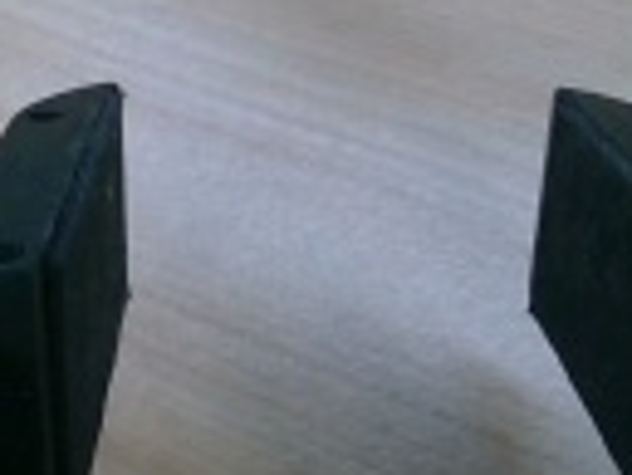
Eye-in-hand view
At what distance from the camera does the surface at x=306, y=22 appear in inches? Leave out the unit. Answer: 5.9
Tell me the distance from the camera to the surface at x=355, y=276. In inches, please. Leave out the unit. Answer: 5.2
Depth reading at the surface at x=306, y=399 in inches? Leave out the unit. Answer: 4.9
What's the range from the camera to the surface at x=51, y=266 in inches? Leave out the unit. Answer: 2.9
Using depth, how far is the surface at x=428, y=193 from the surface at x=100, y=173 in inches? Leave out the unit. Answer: 2.3
